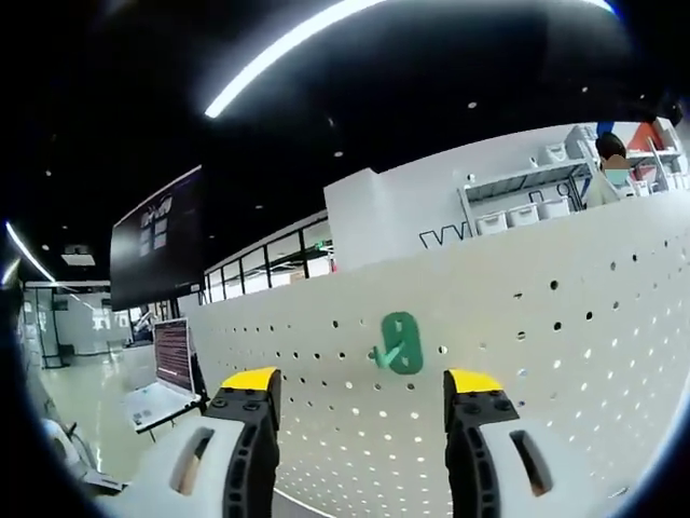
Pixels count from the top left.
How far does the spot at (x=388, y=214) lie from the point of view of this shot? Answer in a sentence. The distance between the lens and the spot at (x=388, y=214) is 2726 millimetres.
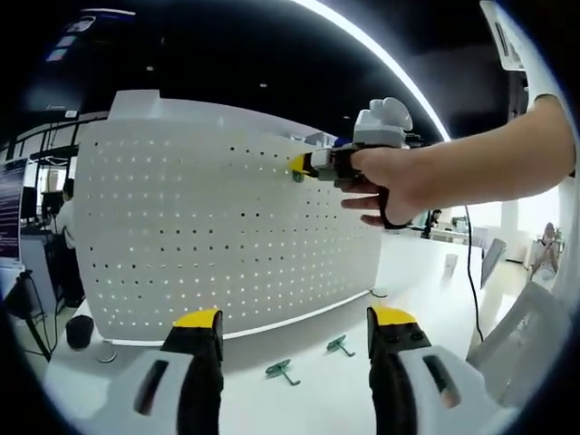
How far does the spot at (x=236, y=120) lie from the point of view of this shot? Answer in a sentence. The distance between the lens and the spot at (x=236, y=120) is 2549 millimetres.
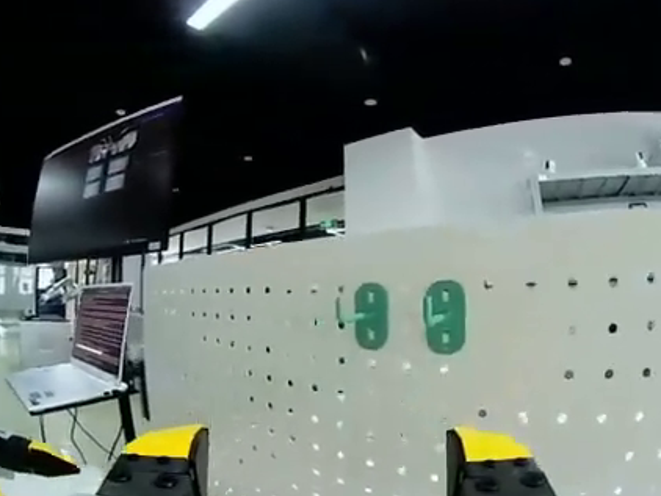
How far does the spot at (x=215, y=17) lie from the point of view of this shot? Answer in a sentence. The distance between the lens and the spot at (x=215, y=17) is 1439 millimetres.
